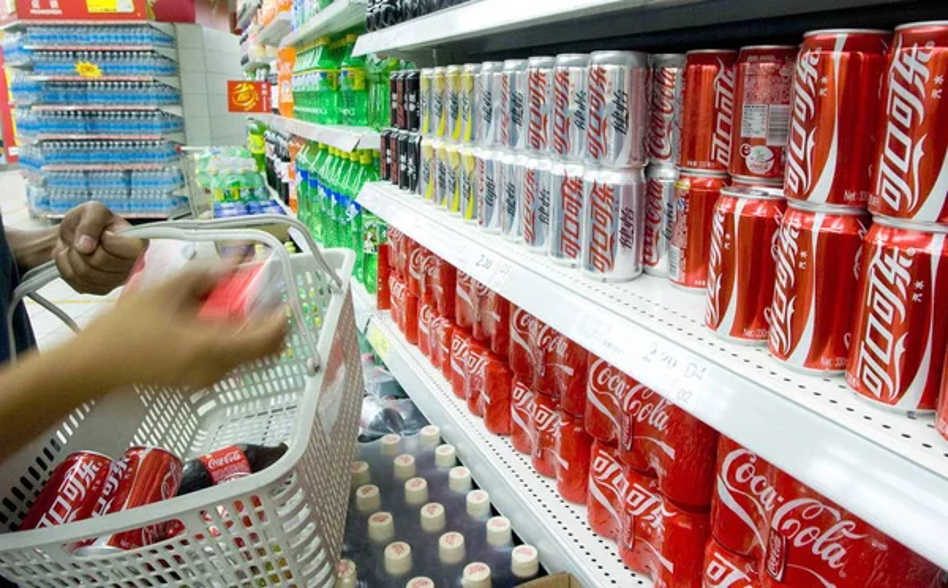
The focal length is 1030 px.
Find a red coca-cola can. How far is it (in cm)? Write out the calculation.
Location: (835, 116)
Edge pixels: (823, 203), (846, 29)
Size in the image = sqrt((846 - 823)^2 + (203 - 29)^2) = 176 px
Real size: about 12.8 cm
Depth = focal length * real size / size in the image = 1030 * 12.8 / 176 = 74.9 cm
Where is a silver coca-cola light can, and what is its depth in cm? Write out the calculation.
Location: (616, 108)
Edge pixels: (615, 165), (620, 51)
Size in the image = sqrt((620 - 615)^2 + (165 - 51)^2) = 114 px
Real size: about 10.7 cm
Depth = focal length * real size / size in the image = 1030 * 10.7 / 114 = 96.7 cm
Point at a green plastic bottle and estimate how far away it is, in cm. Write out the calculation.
Location: (353, 86)
Edge pixels: (349, 35), (356, 125)
Size in the image = sqrt((356 - 349)^2 + (125 - 35)^2) = 90 px
Real size: about 20.3 cm
Depth = focal length * real size / size in the image = 1030 * 20.3 / 90 = 232.3 cm
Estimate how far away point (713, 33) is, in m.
1.132
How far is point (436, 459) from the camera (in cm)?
131.3
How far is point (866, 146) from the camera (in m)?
0.752
